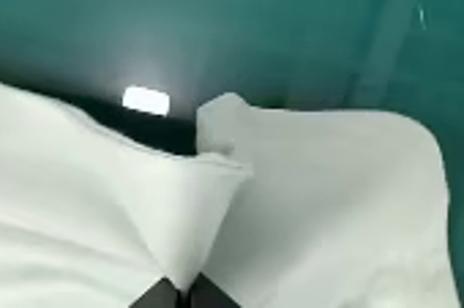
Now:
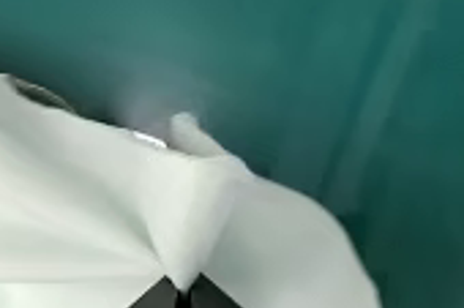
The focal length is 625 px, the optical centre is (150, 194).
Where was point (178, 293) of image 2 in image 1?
on the gripper
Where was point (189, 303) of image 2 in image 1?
on the gripper
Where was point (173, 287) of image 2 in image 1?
on the gripper
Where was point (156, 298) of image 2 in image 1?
on the gripper
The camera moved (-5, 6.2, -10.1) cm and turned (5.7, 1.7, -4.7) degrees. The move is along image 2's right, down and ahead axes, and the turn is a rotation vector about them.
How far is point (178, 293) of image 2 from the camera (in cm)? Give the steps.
Match in image 1: it moves with the camera, so can't triangulate
Depth by eye ≈ 14.9 cm
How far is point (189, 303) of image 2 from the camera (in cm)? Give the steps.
Match in image 1: it moves with the camera, so can't triangulate
Depth by eye ≈ 14.6 cm
